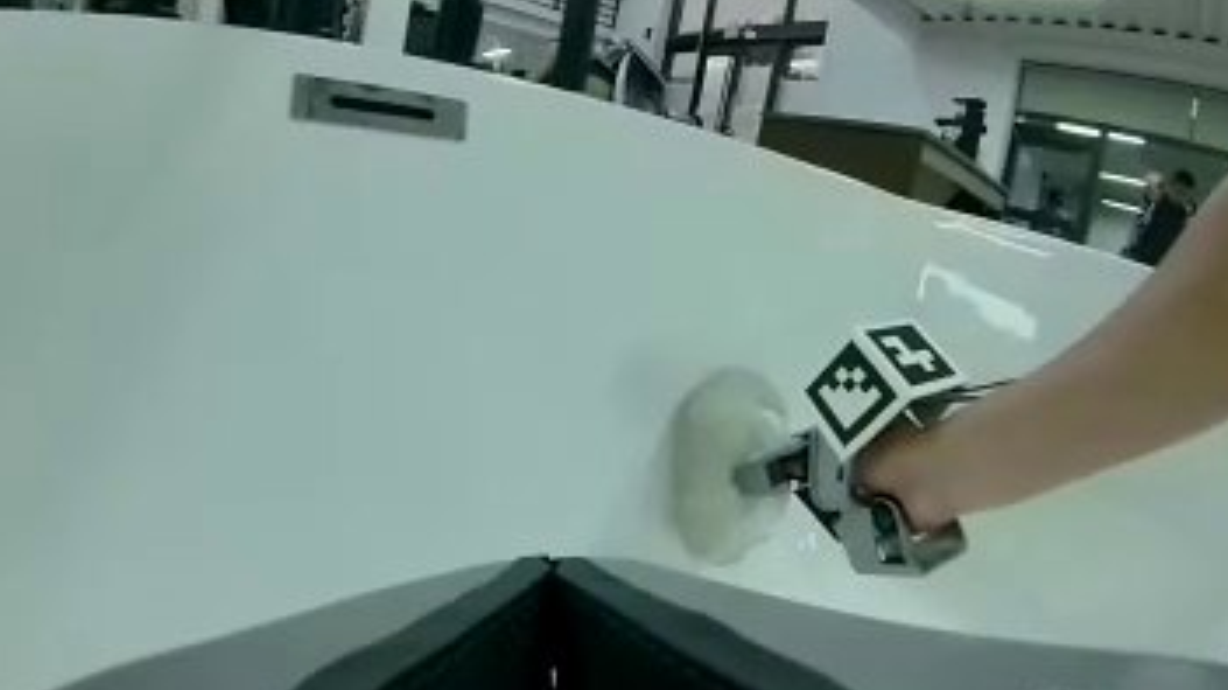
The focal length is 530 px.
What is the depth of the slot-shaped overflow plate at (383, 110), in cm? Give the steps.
Real size ~ 11.1 cm
Edges: (290, 95), (467, 120)
Apparent size = sqrt((467 - 290)**2 + (120 - 95)**2) = 179 px
Depth = focal length * real size / apparent size = 530 * 11.1 / 179 = 32.9 cm
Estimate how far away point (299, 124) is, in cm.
29.0
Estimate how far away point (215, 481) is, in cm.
30.3
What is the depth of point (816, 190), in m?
0.510
